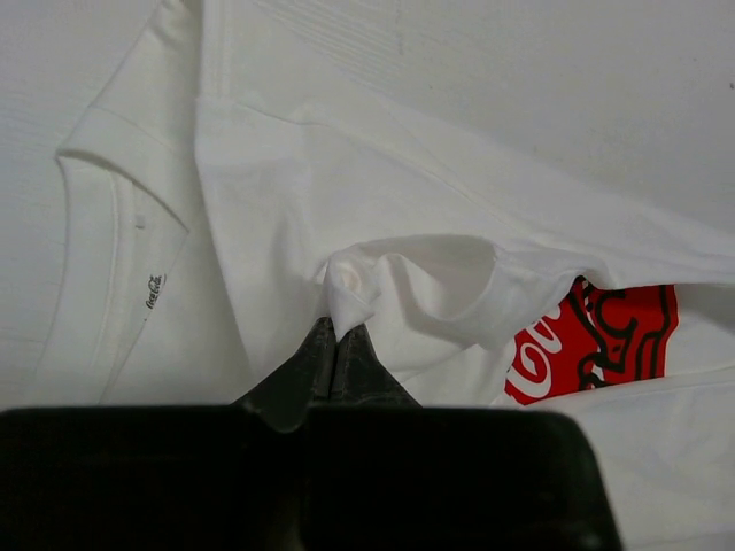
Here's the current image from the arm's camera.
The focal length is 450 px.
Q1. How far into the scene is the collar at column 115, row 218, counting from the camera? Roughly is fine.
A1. 21 cm

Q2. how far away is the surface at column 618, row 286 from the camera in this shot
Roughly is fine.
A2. 32 cm

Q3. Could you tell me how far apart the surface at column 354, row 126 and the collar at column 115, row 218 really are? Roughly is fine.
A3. 14 cm

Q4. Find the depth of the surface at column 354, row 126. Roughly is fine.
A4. 26 cm

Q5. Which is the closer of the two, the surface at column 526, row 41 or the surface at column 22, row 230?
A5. the surface at column 22, row 230

